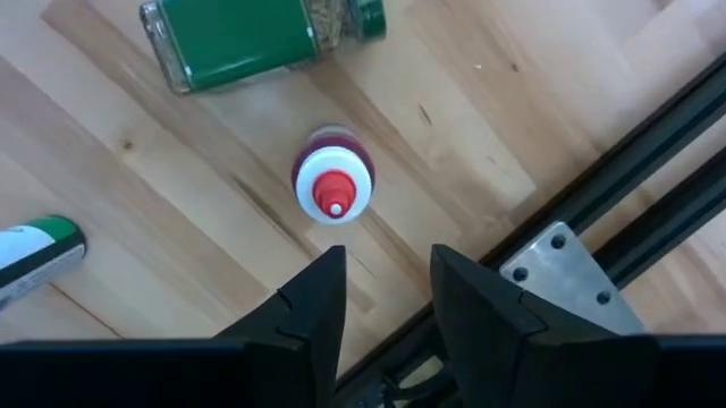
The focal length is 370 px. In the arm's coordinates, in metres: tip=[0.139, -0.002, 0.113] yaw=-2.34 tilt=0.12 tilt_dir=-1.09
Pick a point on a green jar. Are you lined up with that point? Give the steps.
Green jar: at (261, 34)
Going straight down, the gripper lands at: (369, 183)
Error right in the image ~ -0.051 m
Error up in the image ~ 0.077 m
Image right, in the arm's axes = (cos(yaw), sin(yaw)) = (cos(-2.34), sin(-2.34)) = (-0.696, -0.718)
Image up, in the arm's axes = (-sin(yaw), cos(yaw)) = (0.718, -0.696)
Move = error right * image right + error up * image up = -0.051 * (-0.696, -0.718) + 0.077 * (0.718, -0.696) = (0.091, -0.017) m
New position = tip + move = (0.139, -0.002) + (0.091, -0.017) = (0.230, -0.019) m
Distance to move = sqrt(0.091**2 + (-0.017)**2) = 0.093 m
Lined up (within 0.02 m)? 0.093 >= 0.02, so no
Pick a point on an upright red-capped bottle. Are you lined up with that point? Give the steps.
Upright red-capped bottle: at (332, 188)
Going straight down, the gripper lands at: (369, 183)
Error right in the image ~ -0.020 m
Error up in the image ~ 0.011 m
Image right, in the arm's axes = (cos(yaw), sin(yaw)) = (cos(-2.34), sin(-2.34)) = (-0.696, -0.718)
Image up, in the arm's axes = (-sin(yaw), cos(yaw)) = (0.718, -0.696)
Move = error right * image right + error up * image up = -0.020 * (-0.696, -0.718) + 0.011 * (0.718, -0.696) = (0.022, 0.007) m
New position = tip + move = (0.139, -0.002) + (0.022, 0.007) = (0.161, 0.005) m
Distance to move = sqrt(0.022**2 + 0.007**2) = 0.023 m
Lined up (within 0.02 m)? 0.023 >= 0.02, so no
